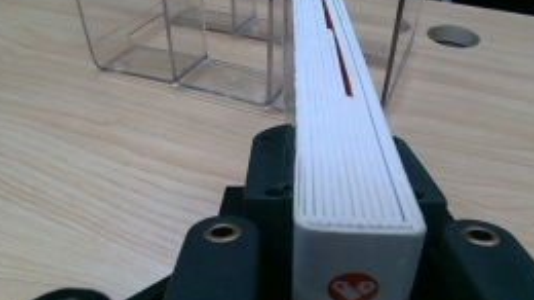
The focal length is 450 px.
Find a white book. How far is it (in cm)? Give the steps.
Pixel: (348, 138)
Endpoints: (294, 171), (403, 169)
Apparent span = sqrt((403 - 294)^2 + (171 - 169)^2) = 109 px
Physical span: about 1.9 cm
Depth = focal length * physical span / apparent span = 450 * 1.9 / 109 = 7.8 cm
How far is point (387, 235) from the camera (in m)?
0.067
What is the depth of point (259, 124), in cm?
31.8
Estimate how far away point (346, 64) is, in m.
0.128
